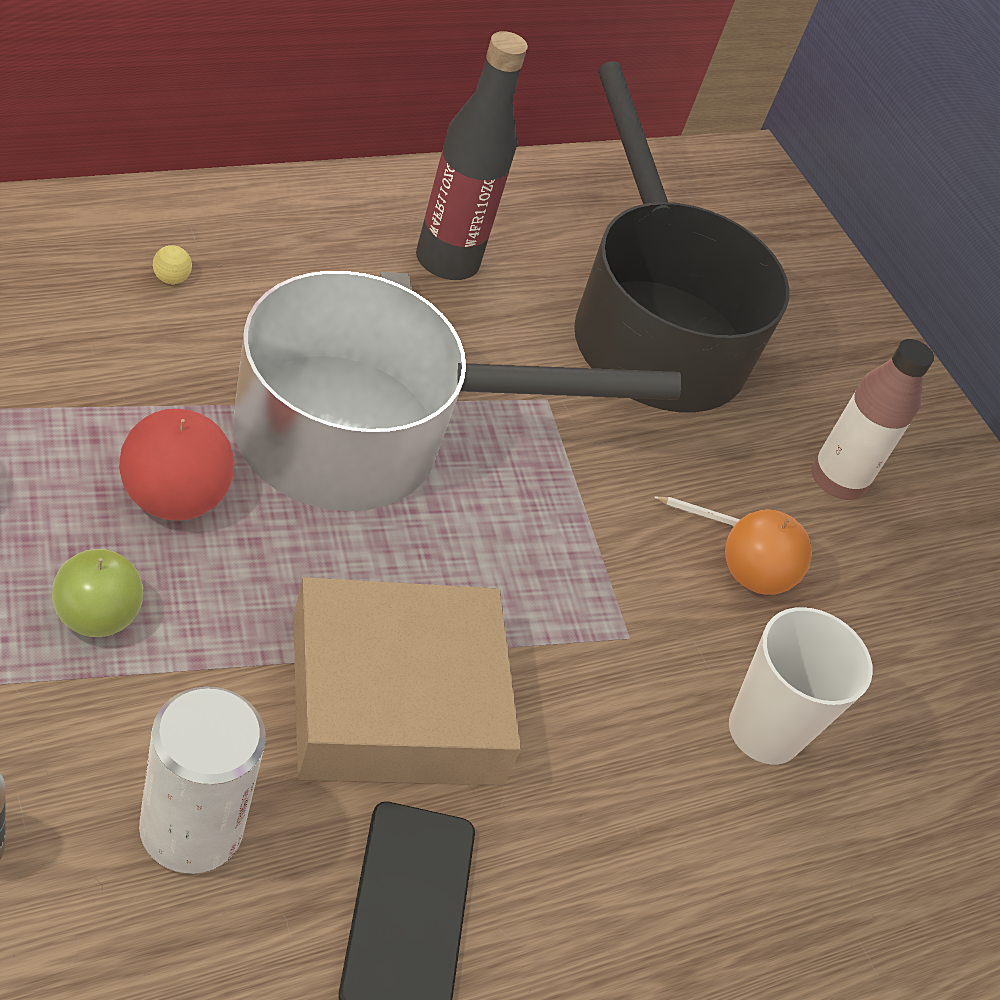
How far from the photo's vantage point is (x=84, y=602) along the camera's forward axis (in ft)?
3.411

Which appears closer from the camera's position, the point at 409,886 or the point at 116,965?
the point at 116,965

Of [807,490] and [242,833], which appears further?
[807,490]

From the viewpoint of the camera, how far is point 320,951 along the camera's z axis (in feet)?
3.196

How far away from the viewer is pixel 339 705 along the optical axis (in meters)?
1.033

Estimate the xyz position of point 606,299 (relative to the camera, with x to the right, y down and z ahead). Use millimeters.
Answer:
(90, -170, 1325)

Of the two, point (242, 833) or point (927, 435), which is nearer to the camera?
point (242, 833)

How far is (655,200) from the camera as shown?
1395 millimetres

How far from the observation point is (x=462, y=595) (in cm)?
111.6

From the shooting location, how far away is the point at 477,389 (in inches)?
47.34

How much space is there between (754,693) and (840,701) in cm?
6.4

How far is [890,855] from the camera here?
1122 millimetres

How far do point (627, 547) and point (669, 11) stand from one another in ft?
2.421

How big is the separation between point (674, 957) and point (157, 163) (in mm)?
978

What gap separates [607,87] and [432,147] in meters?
0.324

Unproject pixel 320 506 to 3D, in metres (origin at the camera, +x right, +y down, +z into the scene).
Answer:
(-0.138, 0.005, 1.199)

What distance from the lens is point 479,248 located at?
4.554ft
